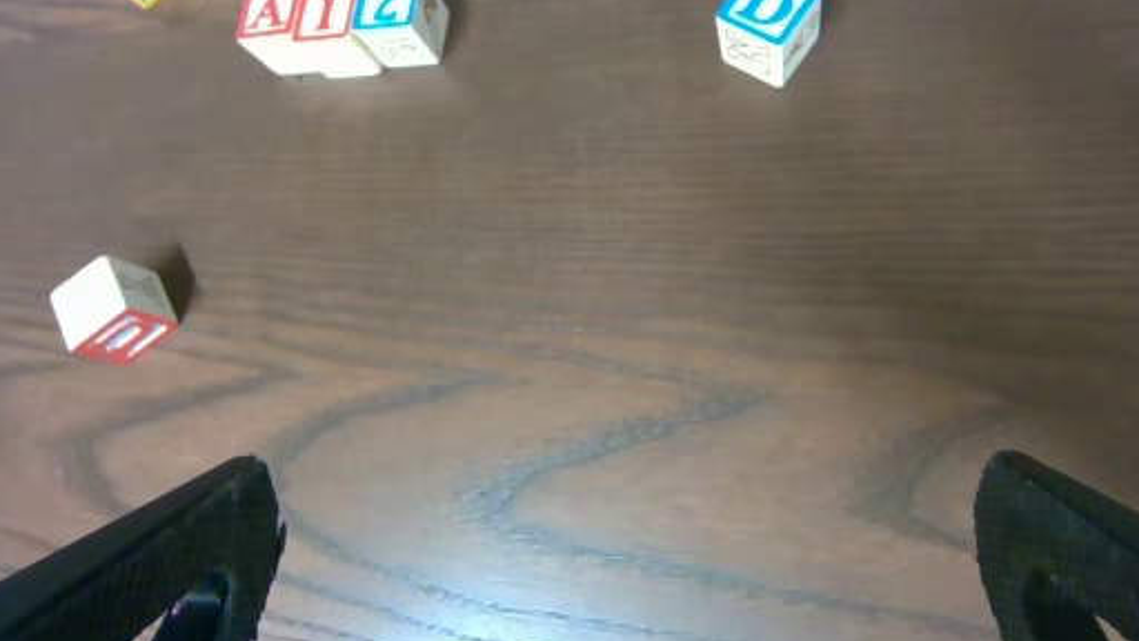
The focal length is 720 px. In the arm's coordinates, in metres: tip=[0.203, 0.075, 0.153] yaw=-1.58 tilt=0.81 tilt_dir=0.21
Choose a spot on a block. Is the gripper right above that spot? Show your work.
Block: pixel (768, 16)
Where the gripper would land: (727, 516)
Gap right in the picture ≈ 0.027 m
Gap up in the picture ≈ 0.175 m
Picture right, in the arm's axes = (cos(yaw), sin(yaw)) = (cos(-1.58), sin(-1.58)) = (-0.009, -1.000)
Picture up, in the arm's axes = (-sin(yaw), cos(yaw)) = (1.000, -0.009)
Move = gap right · picture right + gap up · picture up = 0.027 · (-0.009, -1.000) + 0.175 · (1.000, -0.009) = (0.175, -0.029) m
Target = tip + move = (0.203, 0.075) + (0.175, -0.029) = (0.378, 0.046) m
Distance to move = √(0.175² + (-0.029)²) = 0.177 m
Lined up (within 0.02 m)? 0.177 ≥ 0.02, so no
